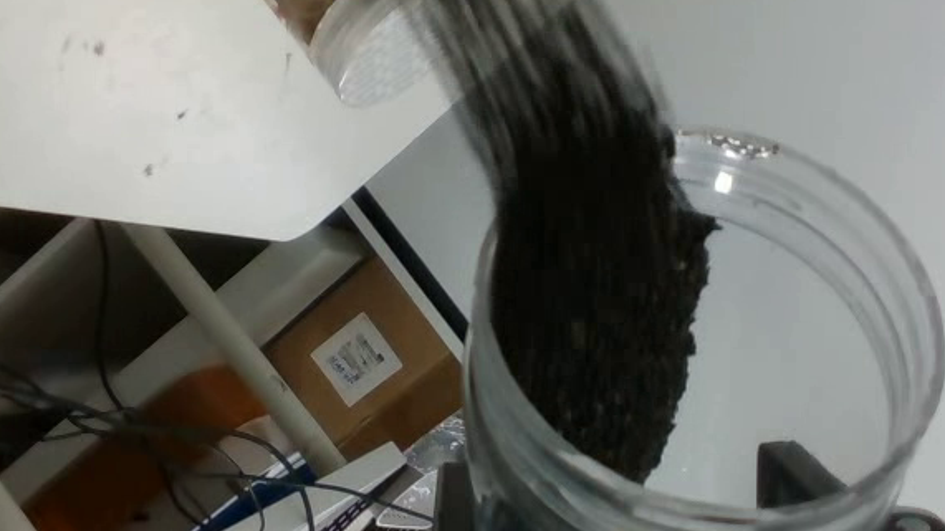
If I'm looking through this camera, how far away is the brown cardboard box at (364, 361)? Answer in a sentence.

The camera is 1.398m from the brown cardboard box at (364, 361).

